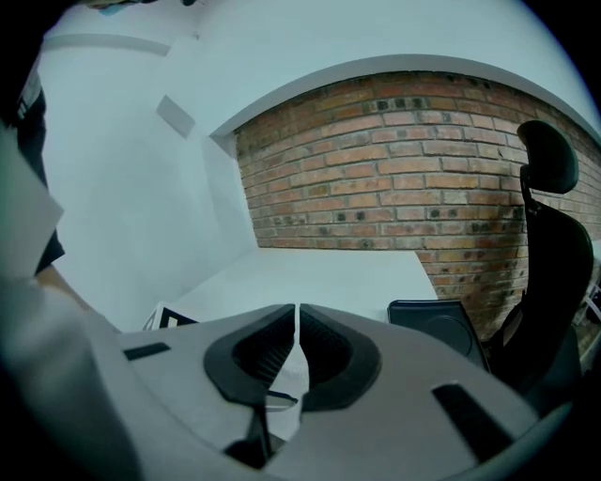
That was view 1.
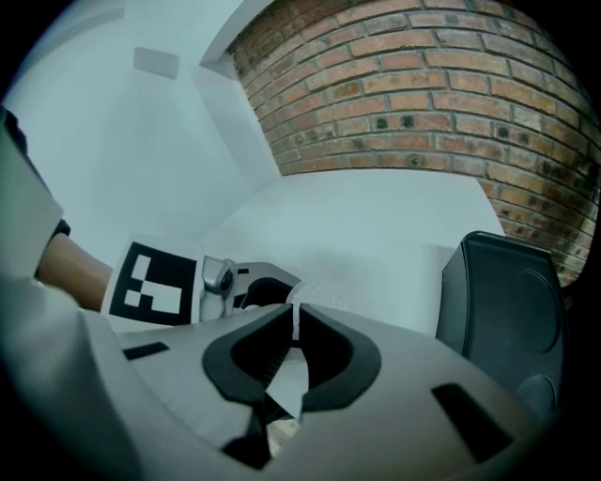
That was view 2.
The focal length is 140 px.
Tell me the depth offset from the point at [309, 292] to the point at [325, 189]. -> by 308mm
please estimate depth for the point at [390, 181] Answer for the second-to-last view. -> 444mm from the camera.
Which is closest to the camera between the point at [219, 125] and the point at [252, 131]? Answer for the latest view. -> The point at [219, 125] is nearer the lens.
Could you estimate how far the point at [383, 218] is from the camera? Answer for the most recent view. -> Somewhere near 266mm.
